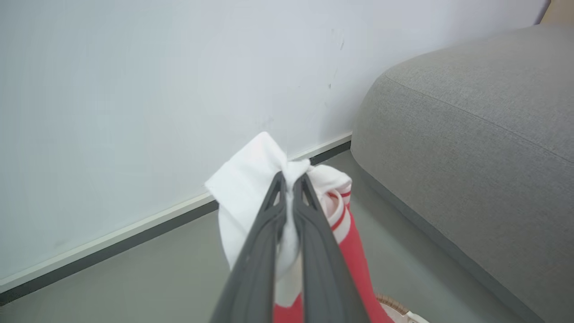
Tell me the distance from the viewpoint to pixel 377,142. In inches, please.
18.4 in
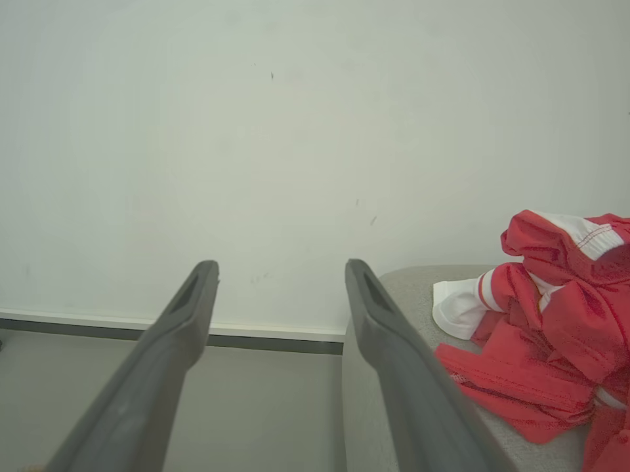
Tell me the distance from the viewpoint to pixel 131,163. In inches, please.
22.8 in
